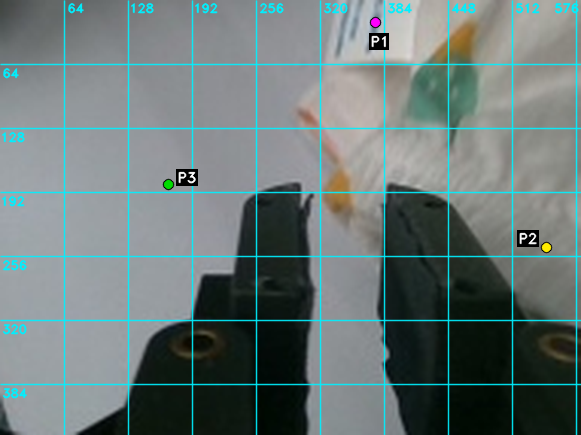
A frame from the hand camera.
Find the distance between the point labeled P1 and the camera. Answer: 16.6 cm.
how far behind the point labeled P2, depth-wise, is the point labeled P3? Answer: 10.2 cm.
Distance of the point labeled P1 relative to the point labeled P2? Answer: 9.0 cm.
